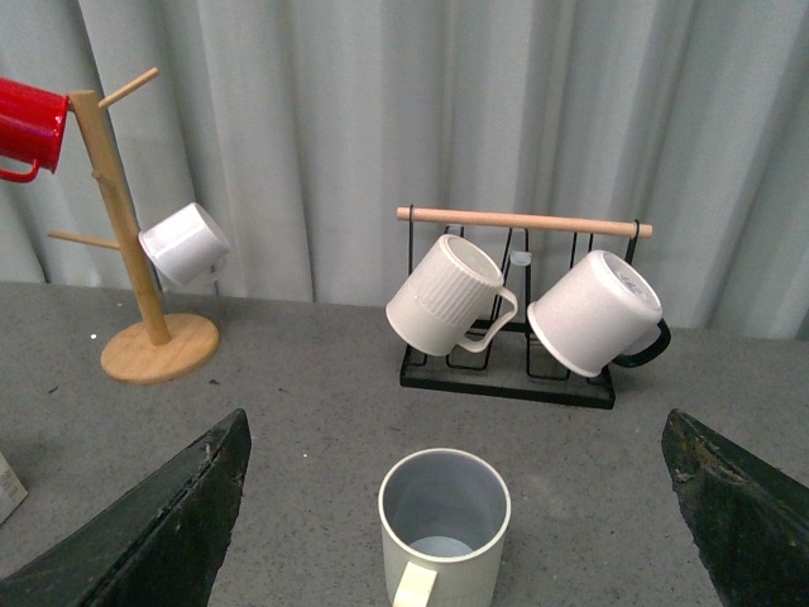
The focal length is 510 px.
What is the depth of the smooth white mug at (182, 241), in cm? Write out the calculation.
Real span ≈ 6.5 cm
Endpoints: (168, 217), (201, 271)
Apparent span = √((201 - 168)² + (271 - 217)²) = 63 px
Distance = focal length · real span / apparent span = 510 · 6.5 / 63 = 52.6 cm
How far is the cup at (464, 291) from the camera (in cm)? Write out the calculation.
Real span ≈ 11.1 cm
Endpoints: (419, 349), (489, 260)
Apparent span = √((489 - 419)² + (349 - 260)²) = 113 px
Distance = focal length · real span / apparent span = 510 · 11.1 / 113 = 50.1 cm
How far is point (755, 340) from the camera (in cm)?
62.8
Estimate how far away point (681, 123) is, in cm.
57.4
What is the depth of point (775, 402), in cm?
52.8
